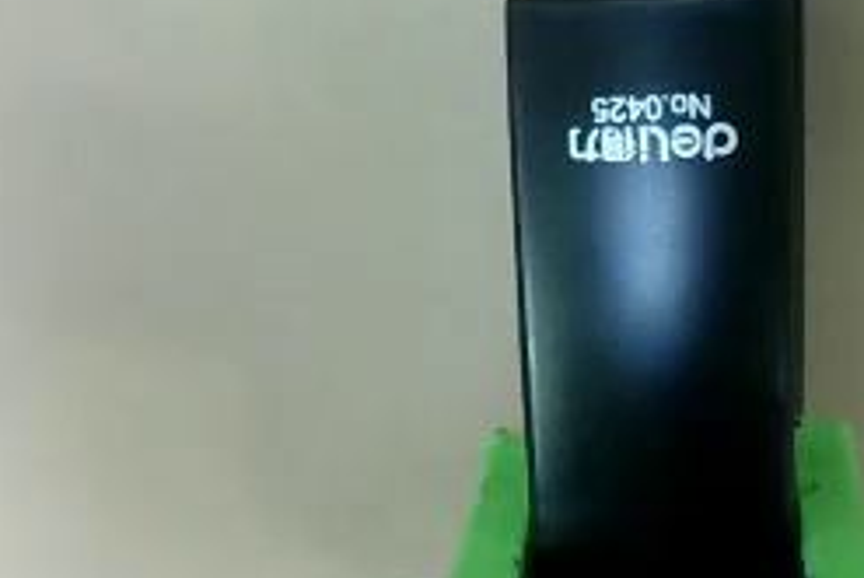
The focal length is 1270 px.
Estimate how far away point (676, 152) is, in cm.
11.9
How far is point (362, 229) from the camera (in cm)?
17.6
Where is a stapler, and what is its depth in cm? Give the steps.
Pixel: (655, 348)
Edges: (522, 425), (799, 425)
Size in the image = 799 − 522 = 277 px
Physical size ≈ 2.8 cm
Distance from the camera = focal length × physical size / size in the image = 1270 × 2.8 / 277 = 12.8 cm
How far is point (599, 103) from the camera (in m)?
0.12
